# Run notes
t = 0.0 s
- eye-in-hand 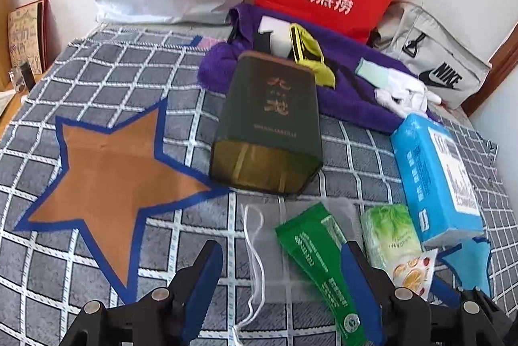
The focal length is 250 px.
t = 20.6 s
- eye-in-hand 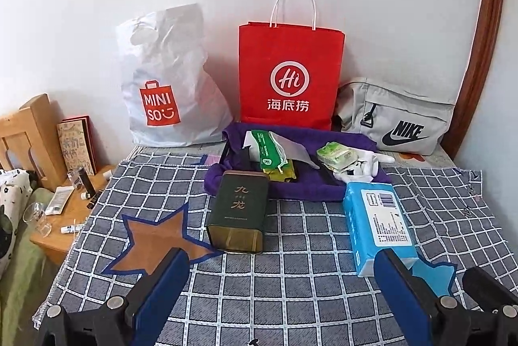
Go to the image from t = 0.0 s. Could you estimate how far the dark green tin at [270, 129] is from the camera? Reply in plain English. Seen from the camera, the dark green tin at [270, 129] lies at a depth of 0.170 m.
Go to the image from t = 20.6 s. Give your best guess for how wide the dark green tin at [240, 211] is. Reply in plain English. The width across the dark green tin at [240, 211] works out to 0.080 m.
